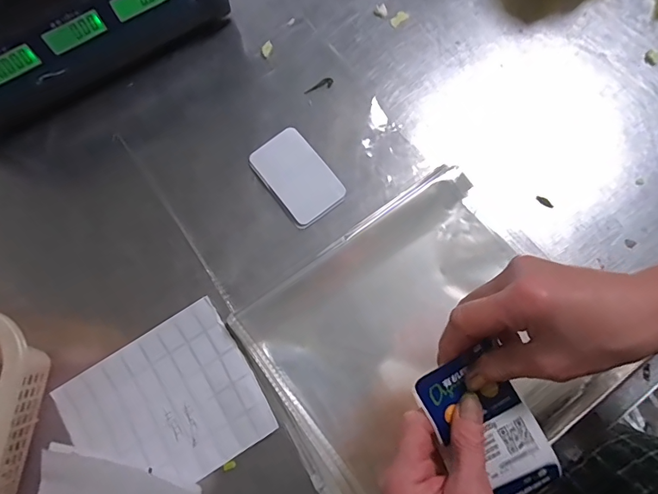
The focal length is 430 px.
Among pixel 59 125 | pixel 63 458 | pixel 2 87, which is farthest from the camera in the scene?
pixel 59 125

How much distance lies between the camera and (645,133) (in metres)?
0.45

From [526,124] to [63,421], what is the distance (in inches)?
21.52

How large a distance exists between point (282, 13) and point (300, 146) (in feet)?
0.56

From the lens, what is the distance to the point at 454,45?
484mm

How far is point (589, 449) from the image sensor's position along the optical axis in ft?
1.80

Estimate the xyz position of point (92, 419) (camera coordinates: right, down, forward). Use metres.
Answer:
(-0.217, 0.158, 0.398)

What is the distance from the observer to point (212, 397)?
39.9 centimetres

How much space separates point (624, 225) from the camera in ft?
1.40

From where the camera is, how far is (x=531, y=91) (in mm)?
475

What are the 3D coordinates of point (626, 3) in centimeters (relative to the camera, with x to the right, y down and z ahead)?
(33.6, -27.4, 48.9)

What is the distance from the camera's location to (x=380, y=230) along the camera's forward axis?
418mm

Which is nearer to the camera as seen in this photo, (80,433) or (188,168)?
(80,433)

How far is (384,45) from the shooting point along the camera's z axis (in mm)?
484

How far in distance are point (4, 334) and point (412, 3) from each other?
517mm

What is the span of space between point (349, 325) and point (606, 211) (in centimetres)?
28.0

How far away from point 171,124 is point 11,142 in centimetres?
17.6

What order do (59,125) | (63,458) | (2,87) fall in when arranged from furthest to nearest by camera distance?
(59,125), (2,87), (63,458)

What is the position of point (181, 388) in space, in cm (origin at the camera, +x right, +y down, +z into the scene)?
(-13.8, 13.1, 40.3)

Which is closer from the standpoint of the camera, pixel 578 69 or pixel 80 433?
pixel 80 433

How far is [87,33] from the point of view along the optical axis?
42.7 cm

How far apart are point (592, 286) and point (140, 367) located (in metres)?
0.38

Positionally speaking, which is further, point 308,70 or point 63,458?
point 308,70
